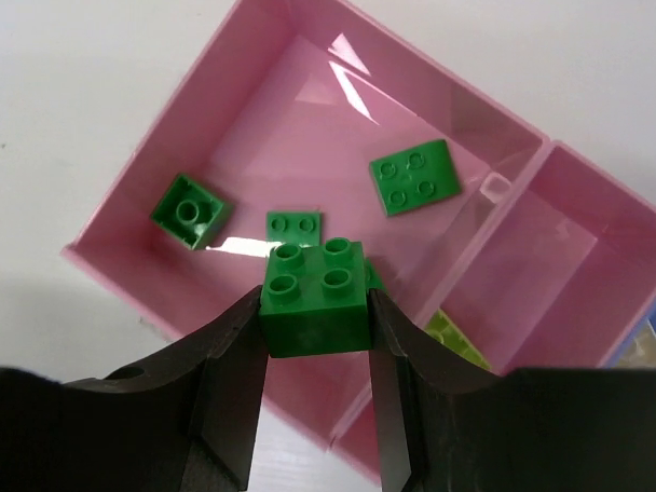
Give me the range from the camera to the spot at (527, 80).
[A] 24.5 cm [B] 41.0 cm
[A] 24.5 cm
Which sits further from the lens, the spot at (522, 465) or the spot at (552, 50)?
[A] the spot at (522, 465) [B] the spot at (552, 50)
[B] the spot at (552, 50)
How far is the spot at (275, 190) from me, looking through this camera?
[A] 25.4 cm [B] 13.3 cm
[A] 25.4 cm
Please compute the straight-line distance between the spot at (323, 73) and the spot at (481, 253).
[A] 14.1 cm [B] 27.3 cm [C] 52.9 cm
[A] 14.1 cm
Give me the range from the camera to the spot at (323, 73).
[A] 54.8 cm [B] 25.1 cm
[B] 25.1 cm
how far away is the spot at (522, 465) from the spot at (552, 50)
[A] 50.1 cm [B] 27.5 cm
[B] 27.5 cm
